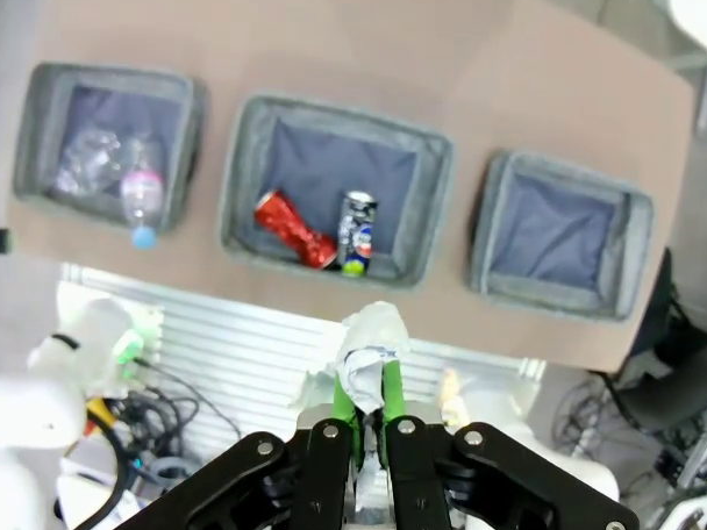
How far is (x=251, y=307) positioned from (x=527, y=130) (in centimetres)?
57.8

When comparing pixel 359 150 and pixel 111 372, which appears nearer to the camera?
pixel 359 150

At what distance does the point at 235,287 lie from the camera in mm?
640

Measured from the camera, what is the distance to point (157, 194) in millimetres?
515

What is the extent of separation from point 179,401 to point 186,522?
852 millimetres

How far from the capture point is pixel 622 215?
62.0cm

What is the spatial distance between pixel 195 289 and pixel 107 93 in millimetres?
345

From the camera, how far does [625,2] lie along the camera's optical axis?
1248mm

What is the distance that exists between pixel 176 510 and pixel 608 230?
751mm

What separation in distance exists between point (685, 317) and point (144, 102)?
68.81 inches

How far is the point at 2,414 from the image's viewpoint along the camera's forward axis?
0.400 meters

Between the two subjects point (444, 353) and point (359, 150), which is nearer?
point (359, 150)

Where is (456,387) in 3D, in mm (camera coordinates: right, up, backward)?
(217, -258, -855)

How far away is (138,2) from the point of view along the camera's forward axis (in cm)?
51.6

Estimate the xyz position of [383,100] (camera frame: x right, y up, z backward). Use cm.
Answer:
(4.2, 23.8, -58.4)

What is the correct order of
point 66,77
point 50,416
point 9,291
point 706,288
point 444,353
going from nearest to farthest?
point 50,416
point 66,77
point 444,353
point 9,291
point 706,288

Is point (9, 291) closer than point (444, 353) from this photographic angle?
No

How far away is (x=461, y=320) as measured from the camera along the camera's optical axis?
67.4cm

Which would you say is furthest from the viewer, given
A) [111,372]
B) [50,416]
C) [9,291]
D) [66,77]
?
[9,291]

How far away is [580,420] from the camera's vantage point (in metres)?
1.751

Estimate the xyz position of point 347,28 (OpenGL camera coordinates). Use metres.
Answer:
(-0.010, 0.344, -0.554)

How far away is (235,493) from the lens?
3.42 inches

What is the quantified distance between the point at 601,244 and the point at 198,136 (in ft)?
2.214
